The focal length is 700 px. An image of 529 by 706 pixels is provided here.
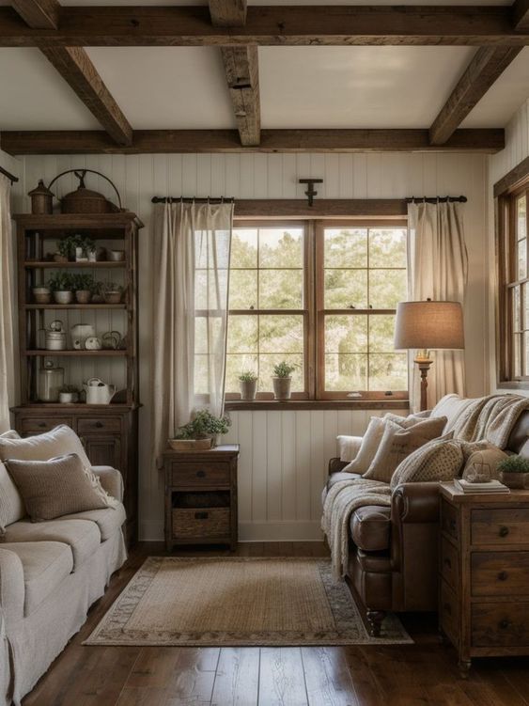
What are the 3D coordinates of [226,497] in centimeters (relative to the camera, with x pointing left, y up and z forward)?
(27, -102, 495)

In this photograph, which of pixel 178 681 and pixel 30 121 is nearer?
pixel 178 681

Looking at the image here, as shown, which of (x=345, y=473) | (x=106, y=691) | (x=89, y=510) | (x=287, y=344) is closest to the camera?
(x=106, y=691)

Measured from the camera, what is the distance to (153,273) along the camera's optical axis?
529cm

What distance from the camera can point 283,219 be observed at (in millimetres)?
5410

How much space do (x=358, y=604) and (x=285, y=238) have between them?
2813mm

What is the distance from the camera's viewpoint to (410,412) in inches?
207

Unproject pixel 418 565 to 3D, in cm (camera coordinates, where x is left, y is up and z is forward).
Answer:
(-74, -102, 335)

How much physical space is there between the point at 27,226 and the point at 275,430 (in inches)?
92.4

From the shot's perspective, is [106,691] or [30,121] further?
[30,121]

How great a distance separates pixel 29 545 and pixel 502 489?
211 cm

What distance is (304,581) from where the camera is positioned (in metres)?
4.24

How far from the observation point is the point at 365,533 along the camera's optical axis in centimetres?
339

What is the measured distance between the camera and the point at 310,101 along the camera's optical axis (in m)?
4.46

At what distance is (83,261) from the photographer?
16.6 ft

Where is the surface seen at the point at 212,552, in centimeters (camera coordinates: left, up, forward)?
(36, -139, 489)

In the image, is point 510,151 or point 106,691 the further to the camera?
point 510,151

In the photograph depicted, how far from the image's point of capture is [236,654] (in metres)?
3.17

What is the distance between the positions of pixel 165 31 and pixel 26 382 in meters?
2.81

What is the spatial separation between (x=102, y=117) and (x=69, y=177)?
990mm

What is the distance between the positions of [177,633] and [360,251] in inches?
126

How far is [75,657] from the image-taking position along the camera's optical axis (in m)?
3.14

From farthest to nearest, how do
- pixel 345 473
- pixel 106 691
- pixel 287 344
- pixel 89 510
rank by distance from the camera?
1. pixel 287 344
2. pixel 345 473
3. pixel 89 510
4. pixel 106 691
